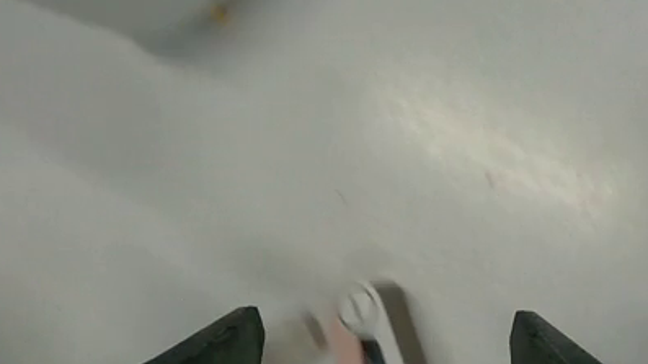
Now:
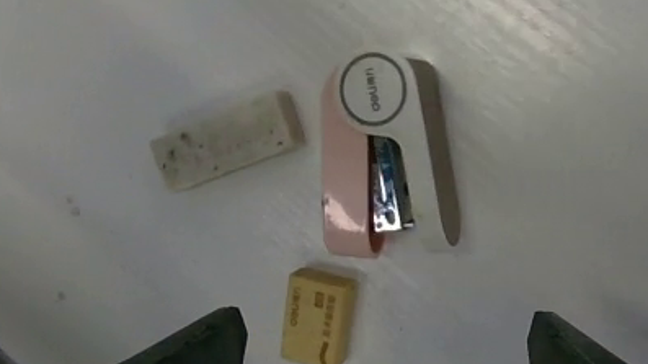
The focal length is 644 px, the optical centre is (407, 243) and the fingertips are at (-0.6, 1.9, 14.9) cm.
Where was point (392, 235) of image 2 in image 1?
out of view
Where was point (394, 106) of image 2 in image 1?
[370, 317]
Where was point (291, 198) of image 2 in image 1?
out of view
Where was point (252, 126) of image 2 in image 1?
[292, 343]
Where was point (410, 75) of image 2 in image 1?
[376, 296]
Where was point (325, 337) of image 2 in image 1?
out of view
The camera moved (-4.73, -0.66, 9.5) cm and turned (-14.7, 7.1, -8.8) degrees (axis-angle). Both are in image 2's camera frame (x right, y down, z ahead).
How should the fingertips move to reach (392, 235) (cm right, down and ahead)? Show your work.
Same point in image 1: out of view, so can't triangulate
Depth ≈ 22.2 cm
Right of the camera = (x − centre x) × depth / focal length = (392 − 407) × 22.2 / 644 = -0.5 cm
Down from the camera = (y − centre y) × depth / focal length = (235 − 243) × 22.2 / 644 = -0.3 cm
Offset = (right, down, depth) − fingertips = (-0.5, -0.3, 22.2) − (-0.6, 1.9, 14.9) = (0.1, -2.2, 7.3) cm
Between the fingers? no
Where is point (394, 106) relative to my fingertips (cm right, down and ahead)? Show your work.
Same point in image 1: (370, 317)
Lens distortion: small
Corrected for the turn = (370, 317) rotated by (14.7, -7.1, 8.8) degrees = (290, 138)
Parallax in x = 290 − 394 = -104 px
Pixels from centre = 290 − 407 = -117 px
Depth = (focal length × move right − pixels from centre × move ahead) / parallax = (644 × (-4.73) − (-117) × 9.5) / (-104) = (-3046.12 − (-1111.5)) / (-104) = -1934.62 / (-104) = 18.6 cm
Right of the camera = (x − centre x) × depth / focal length = (394 − 407) × 18.6 / 644 = -0.4 cm
Down from the camera = (y − centre y) × depth / focal length = (106 − 243) × 18.6 / 644 = -4.0 cm
Offset = (right, down, depth) − fingertips = (-0.4, -4.0, 18.6) − (-0.6, 1.9, 14.9) = (0.2, -5.9, 3.7) cm
Between the fingers? no
